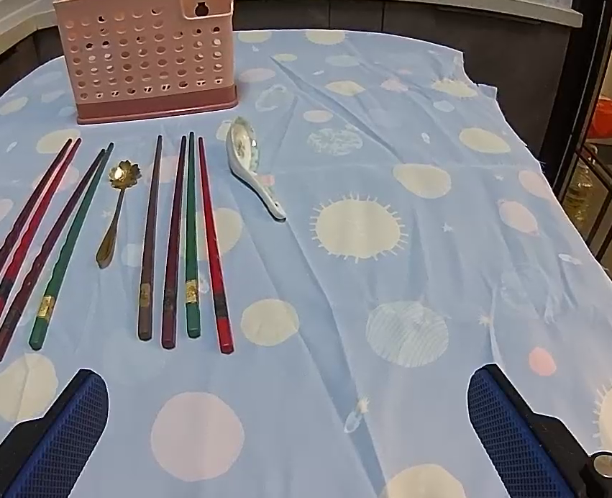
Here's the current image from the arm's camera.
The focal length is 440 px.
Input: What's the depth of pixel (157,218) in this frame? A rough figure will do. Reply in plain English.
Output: About 13 inches from the camera.
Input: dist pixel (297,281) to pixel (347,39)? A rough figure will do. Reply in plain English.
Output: That's roughly 20 inches.
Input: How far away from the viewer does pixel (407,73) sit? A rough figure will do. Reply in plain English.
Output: Around 22 inches.
